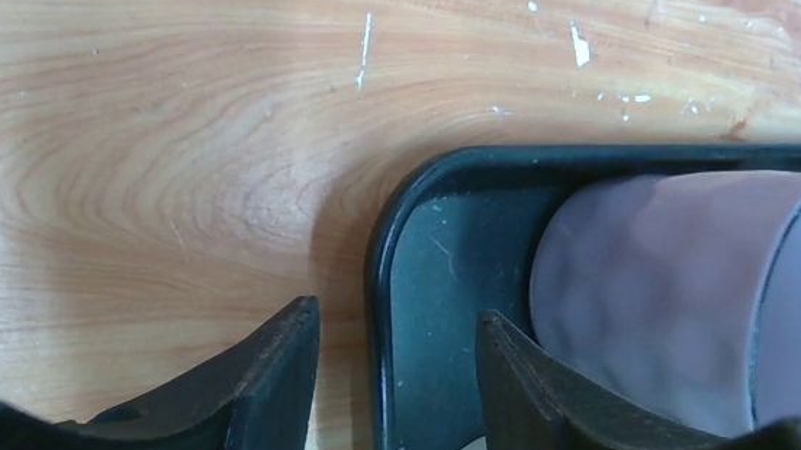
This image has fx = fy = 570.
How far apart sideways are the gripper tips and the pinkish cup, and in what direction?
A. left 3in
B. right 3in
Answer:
B
